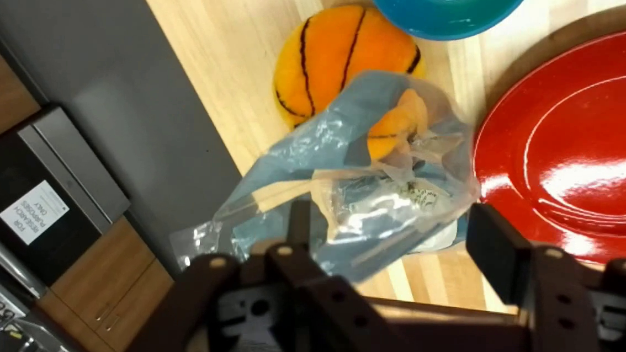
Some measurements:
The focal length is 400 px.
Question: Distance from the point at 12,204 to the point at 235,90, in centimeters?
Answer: 243.1

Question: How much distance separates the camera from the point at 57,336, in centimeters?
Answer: 258.9

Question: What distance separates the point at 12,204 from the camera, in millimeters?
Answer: 2310

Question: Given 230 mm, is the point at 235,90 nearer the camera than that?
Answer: no

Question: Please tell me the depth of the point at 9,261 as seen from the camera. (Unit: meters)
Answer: 2.248

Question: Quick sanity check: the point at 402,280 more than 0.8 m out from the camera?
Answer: no

